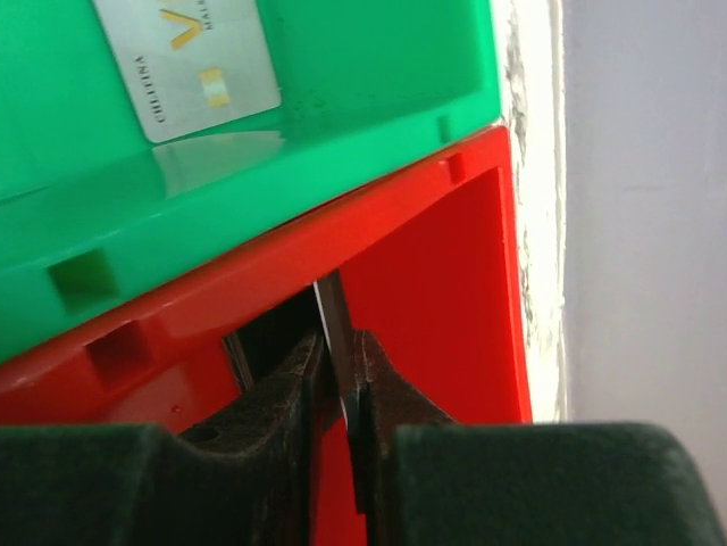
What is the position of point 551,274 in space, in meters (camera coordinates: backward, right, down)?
(-0.428, 0.163, 0.001)

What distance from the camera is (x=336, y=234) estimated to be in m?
0.09

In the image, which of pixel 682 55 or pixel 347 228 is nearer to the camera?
pixel 347 228

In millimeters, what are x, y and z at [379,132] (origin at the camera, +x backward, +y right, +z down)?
(-98, 3, -28)

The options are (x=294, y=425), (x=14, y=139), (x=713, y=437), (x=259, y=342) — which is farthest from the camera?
(x=713, y=437)

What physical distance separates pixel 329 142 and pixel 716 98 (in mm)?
404

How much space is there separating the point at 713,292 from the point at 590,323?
0.11 metres

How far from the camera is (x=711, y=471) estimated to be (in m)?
0.44

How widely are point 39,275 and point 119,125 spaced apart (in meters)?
0.09

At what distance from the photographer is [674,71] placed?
38.0cm

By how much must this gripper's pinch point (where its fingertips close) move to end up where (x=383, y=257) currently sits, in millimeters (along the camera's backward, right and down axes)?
(-30, 15, -25)

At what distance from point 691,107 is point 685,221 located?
0.09 meters

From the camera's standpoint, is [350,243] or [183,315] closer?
[183,315]

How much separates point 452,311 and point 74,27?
13.6cm

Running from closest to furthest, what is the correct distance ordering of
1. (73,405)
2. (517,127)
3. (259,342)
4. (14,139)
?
(73,405)
(14,139)
(259,342)
(517,127)

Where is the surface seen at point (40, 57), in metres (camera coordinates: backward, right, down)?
(-0.116, -0.077, -0.051)

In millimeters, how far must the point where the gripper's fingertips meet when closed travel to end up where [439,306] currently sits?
42

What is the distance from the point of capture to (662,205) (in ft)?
1.35

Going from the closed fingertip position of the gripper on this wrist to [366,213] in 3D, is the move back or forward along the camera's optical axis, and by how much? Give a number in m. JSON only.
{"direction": "back", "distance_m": 0.055}

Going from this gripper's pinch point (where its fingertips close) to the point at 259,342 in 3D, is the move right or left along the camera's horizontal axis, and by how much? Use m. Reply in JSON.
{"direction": "left", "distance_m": 0.026}

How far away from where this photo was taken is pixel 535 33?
364mm

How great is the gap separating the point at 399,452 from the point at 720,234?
452 mm

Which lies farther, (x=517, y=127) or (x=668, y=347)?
(x=668, y=347)

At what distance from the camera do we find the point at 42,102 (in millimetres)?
117

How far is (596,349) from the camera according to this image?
483 millimetres

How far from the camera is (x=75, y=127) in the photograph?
123mm

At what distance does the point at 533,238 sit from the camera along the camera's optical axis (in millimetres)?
390
